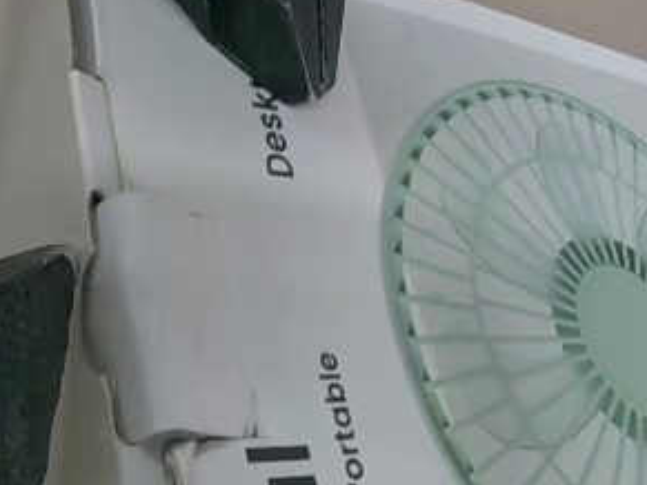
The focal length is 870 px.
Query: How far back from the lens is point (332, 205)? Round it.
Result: 12 cm.
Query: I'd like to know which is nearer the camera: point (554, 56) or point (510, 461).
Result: Point (510, 461).
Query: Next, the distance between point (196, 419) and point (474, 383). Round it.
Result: 4 cm.
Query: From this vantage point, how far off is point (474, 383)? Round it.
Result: 12 cm.
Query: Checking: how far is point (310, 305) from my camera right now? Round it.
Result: 11 cm.
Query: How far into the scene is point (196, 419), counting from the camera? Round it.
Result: 10 cm.
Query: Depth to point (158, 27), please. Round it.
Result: 12 cm.
